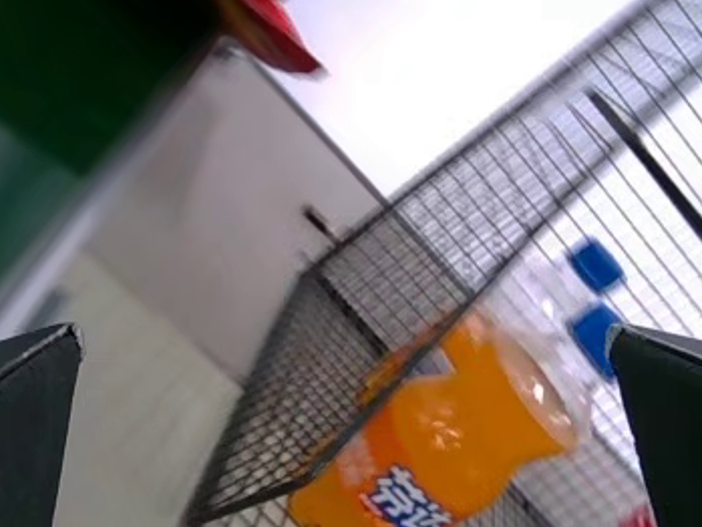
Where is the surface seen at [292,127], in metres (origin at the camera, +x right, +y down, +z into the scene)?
(-0.050, -0.114, 0.676)

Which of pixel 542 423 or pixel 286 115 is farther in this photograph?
pixel 286 115

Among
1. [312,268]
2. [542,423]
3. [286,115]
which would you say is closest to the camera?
[542,423]

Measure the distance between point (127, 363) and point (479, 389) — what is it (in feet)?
0.462

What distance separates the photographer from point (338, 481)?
0.324 m

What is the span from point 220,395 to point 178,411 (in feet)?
0.105

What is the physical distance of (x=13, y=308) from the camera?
0.553ft

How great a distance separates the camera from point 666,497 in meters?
0.094

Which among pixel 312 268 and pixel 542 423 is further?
pixel 312 268

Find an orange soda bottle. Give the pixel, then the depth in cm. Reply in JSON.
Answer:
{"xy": [445, 441], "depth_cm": 30.6}

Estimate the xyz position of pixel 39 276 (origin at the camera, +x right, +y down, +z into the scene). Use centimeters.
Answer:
(-7.4, 0.3, 18.3)

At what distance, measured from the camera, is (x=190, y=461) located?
1.020 ft

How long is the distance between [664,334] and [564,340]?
21.0 cm

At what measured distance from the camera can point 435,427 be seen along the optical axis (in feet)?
1.004

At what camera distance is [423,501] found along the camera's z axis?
310mm

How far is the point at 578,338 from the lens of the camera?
30.0 centimetres

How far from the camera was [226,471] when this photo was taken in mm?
317

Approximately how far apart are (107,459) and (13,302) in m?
0.123
